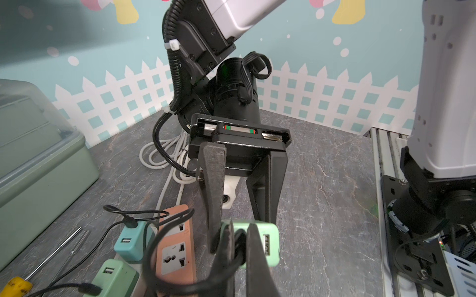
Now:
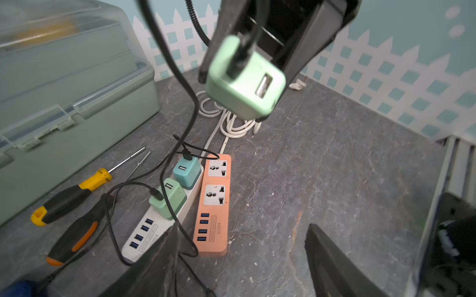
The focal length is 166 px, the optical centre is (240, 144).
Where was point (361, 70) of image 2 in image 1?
[292, 92]
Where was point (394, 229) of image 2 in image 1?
[356, 225]
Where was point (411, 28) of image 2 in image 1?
[315, 55]
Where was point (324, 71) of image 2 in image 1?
[264, 98]
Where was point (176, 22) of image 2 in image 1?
[110, 82]
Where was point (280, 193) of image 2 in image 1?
hidden
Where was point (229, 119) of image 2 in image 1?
[182, 165]
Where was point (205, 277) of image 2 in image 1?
out of view
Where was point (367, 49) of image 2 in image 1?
[290, 75]
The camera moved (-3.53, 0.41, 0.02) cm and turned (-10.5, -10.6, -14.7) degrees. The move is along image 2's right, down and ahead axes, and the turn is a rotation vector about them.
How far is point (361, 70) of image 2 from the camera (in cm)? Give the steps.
Match in image 1: (292, 92)
Lens distortion: small
Without the rotation = (292, 92) rotated by (10.5, 10.6, 14.7) degrees = (352, 72)
Disparity in x = 352 - 361 = -9 px, too small to triangulate
Depth by eye ≈ 52.2 cm
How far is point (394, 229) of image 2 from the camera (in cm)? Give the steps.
Match in image 1: (356, 225)
Lens distortion: small, but non-square pixels can throw off triangulation
Depth by eye ≈ 28.6 cm
